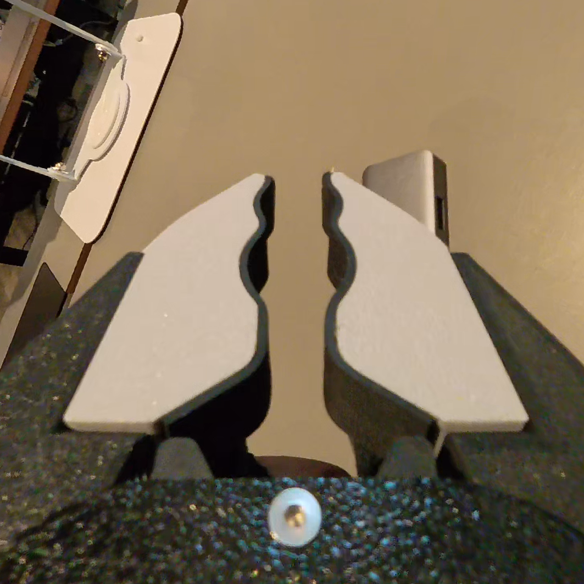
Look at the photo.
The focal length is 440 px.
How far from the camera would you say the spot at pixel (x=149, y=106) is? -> Looks like 14.5 in.
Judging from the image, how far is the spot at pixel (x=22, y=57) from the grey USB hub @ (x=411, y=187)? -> Straight line: 62.9 in.
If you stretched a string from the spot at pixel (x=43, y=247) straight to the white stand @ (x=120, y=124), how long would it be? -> Roughly 7.4 in in a straight line.
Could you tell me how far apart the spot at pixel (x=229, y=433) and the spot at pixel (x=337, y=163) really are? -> Approximately 6.4 in.
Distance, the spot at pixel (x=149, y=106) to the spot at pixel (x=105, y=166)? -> Somewhere around 3.2 in.
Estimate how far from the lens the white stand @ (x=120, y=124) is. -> Maybe 15.7 in.
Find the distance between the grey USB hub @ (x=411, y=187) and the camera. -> Close to 6.6 in.
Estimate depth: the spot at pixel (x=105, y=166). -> That's 16.3 in.
